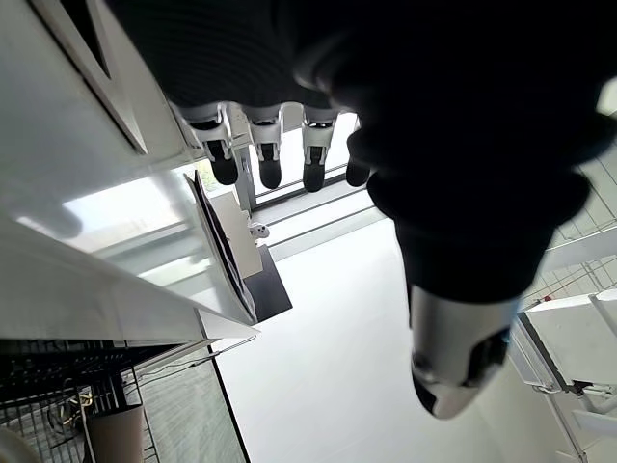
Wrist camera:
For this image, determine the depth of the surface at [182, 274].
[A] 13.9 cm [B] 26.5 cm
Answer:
A
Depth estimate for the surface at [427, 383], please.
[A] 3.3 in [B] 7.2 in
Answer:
A
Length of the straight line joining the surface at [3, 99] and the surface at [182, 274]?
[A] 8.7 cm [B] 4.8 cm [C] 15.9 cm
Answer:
A
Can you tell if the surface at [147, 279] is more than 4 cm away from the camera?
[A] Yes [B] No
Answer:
A
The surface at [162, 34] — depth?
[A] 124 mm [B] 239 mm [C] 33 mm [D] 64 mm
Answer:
D
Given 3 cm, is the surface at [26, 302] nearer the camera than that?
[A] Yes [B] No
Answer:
B
